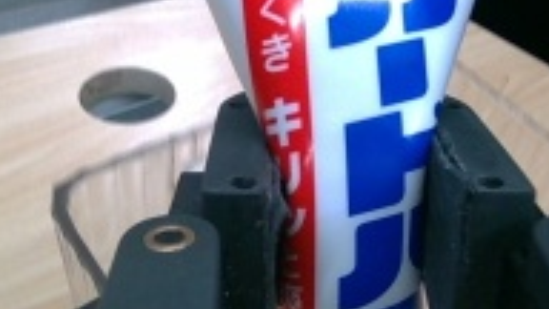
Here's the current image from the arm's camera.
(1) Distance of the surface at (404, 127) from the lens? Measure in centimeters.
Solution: about 8.7 centimeters
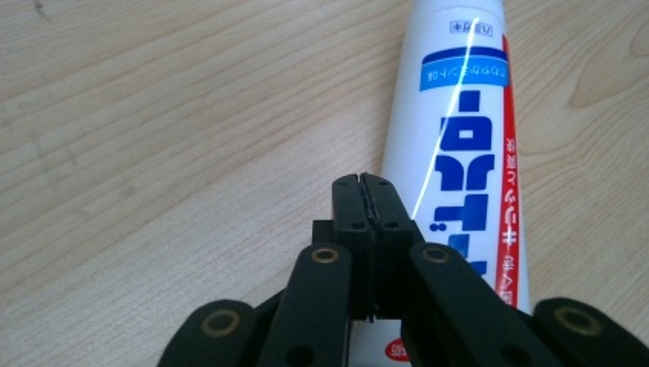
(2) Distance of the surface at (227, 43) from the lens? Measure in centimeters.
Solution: about 15.2 centimeters
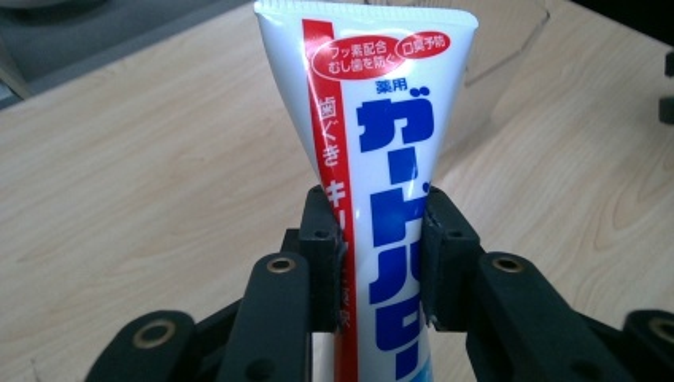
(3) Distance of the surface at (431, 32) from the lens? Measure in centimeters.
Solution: about 8.2 centimeters
